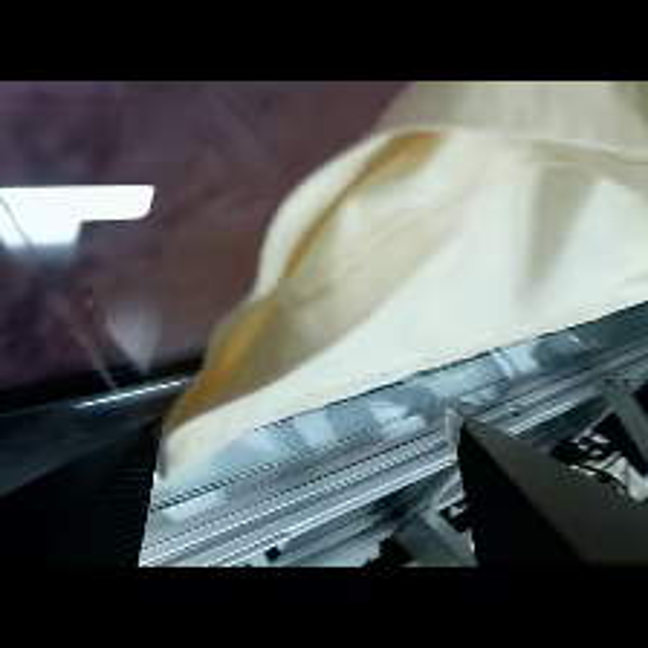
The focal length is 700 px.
camera range to point (183, 108)	18.0 centimeters
point (632, 374) range from camera	64.0 centimeters
point (276, 131) depth value	20.4 centimeters
point (229, 125) z distance from camera	19.3 centimeters
